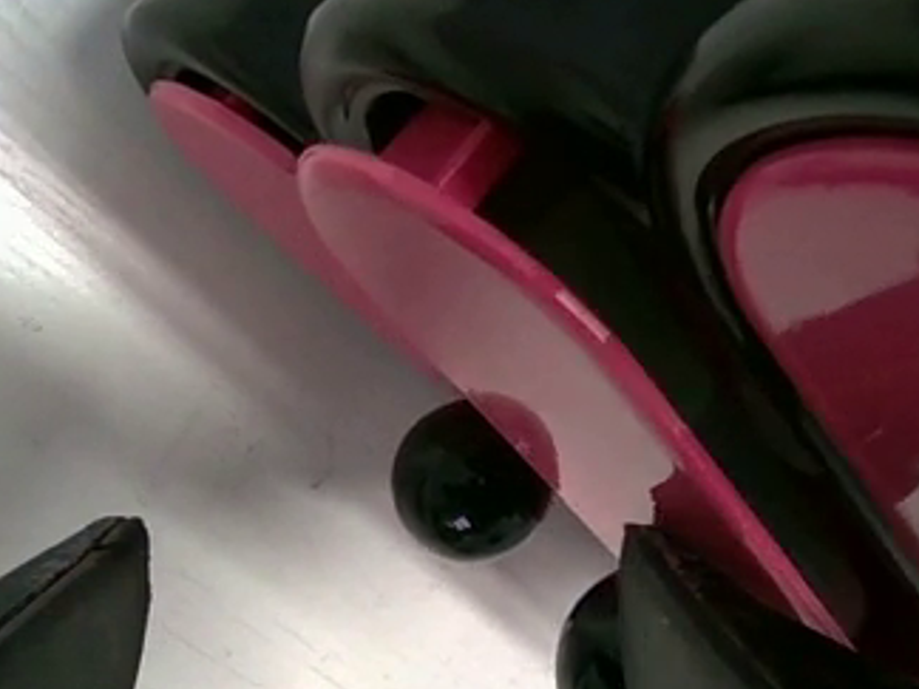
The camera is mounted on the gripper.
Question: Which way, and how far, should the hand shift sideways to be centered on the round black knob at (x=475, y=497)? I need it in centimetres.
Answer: 1.5 cm to the right

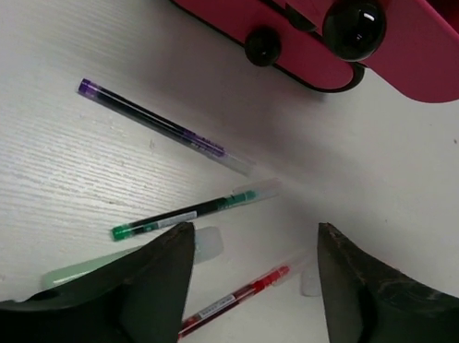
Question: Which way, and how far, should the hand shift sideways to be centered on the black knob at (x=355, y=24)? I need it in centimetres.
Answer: 4.5 cm to the right

